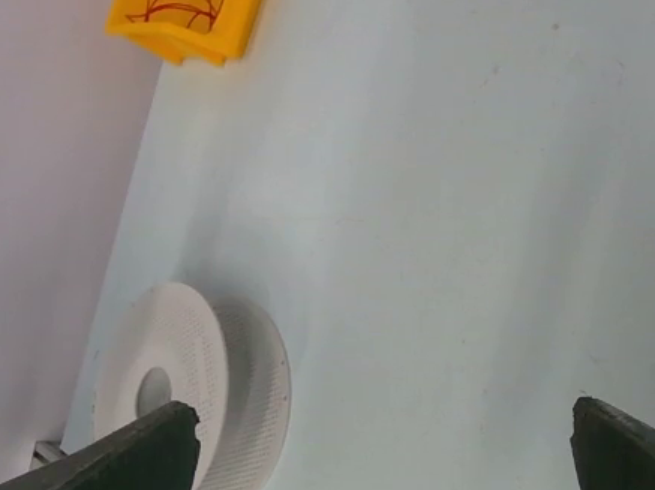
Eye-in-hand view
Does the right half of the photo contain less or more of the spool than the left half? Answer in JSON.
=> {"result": "less"}
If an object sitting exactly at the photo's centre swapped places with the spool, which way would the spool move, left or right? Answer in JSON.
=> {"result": "right"}
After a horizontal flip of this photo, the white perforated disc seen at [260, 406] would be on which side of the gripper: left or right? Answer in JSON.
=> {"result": "right"}
